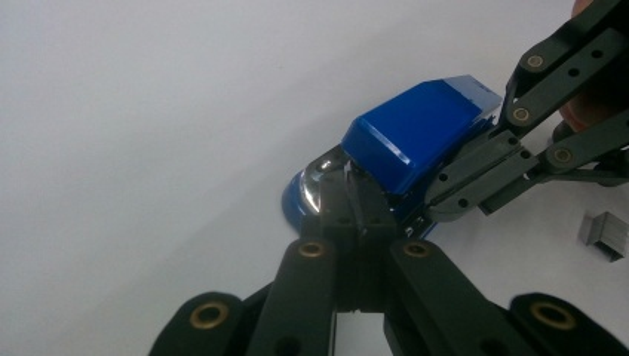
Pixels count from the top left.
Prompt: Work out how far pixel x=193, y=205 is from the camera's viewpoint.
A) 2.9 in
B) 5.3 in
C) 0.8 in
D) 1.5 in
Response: B

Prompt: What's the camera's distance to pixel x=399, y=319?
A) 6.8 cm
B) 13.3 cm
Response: A

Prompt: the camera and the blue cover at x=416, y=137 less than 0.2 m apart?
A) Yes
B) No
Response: A

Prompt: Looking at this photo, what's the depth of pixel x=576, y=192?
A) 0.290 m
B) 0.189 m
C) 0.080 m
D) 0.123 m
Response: B

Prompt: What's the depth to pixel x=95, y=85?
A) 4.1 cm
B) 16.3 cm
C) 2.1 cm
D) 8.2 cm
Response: B

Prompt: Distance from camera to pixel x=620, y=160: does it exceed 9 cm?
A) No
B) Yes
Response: B

